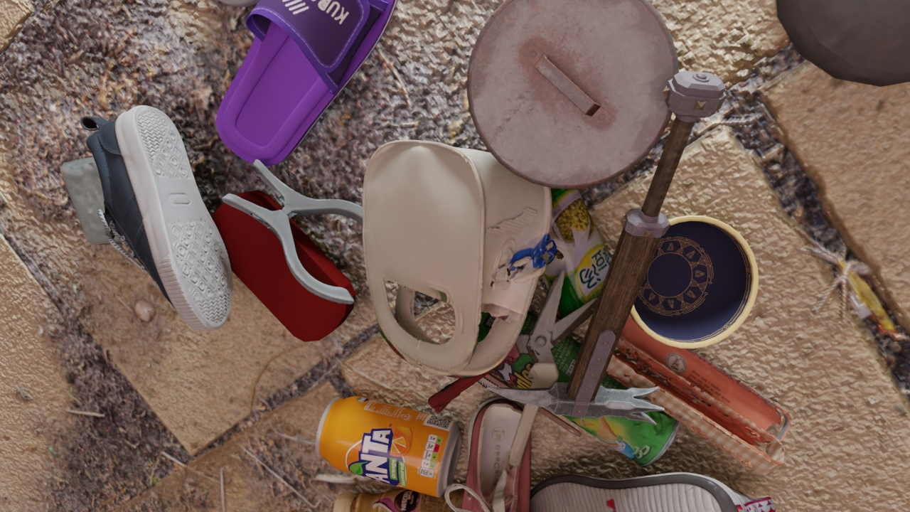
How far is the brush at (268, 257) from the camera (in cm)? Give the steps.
Edges: (222, 204), (338, 327)
Actual span parallel to the image plane ≈ 17.9 cm
Span in pixels = sqrt((338 - 222)^2 + (327 - 204)^2) = 169 px
Focal length ≈ 650 px
Distance = focal length * actual span / span in pixels = 650 * 17.9 / 169 = 68.8 cm
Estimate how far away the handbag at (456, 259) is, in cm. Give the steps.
Edges: (459, 148), (459, 376)
Actual span parallel to the image plane ≈ 20.1 cm
Span in pixels = 376 - 148 = 228 px
Distance = focal length * actual span / span in pixels = 650 * 20.1 / 228 = 57.3 cm
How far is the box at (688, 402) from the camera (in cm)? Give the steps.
Edges: (616, 347), (784, 452)
Actual span parallel to the image plane ≈ 18.3 cm
Span in pixels = sqrt((784 - 616)^2 + (452 - 347)^2) = 198 px
Distance = focal length * actual span / span in pixels = 650 * 18.3 / 198 = 60.1 cm
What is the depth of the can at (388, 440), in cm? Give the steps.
Edges: (319, 423), (458, 461)
Actual span parallel to the image plane ≈ 15.3 cm
Span in pixels = sqrt((458 - 319)^2 + (461 - 423)^2) = 144 px
Distance = focal length * actual span / span in pixels = 650 * 15.3 / 144 = 69.1 cm
